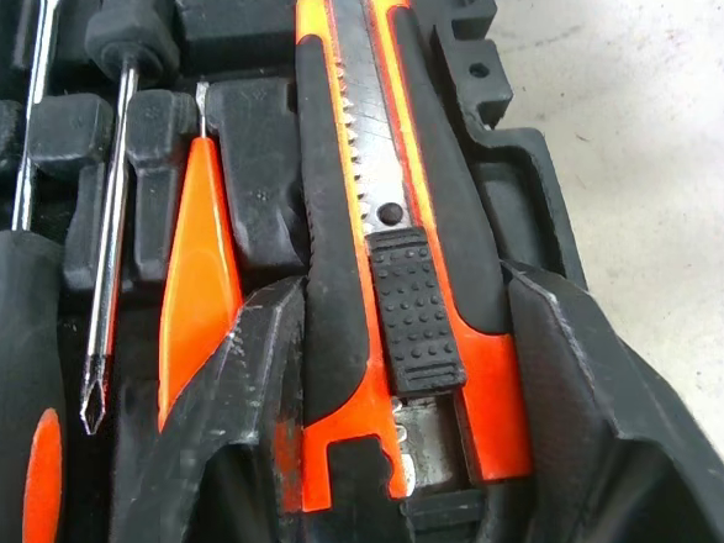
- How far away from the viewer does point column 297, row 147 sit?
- Around 11.1 centimeters.
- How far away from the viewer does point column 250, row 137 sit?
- Around 11.1 centimeters.
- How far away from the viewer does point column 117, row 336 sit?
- Around 10.1 centimeters.
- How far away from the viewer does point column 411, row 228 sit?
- Around 10.1 centimeters.
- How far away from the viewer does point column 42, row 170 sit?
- Around 11.2 centimeters.
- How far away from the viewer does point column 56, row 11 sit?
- Around 12.5 centimeters.
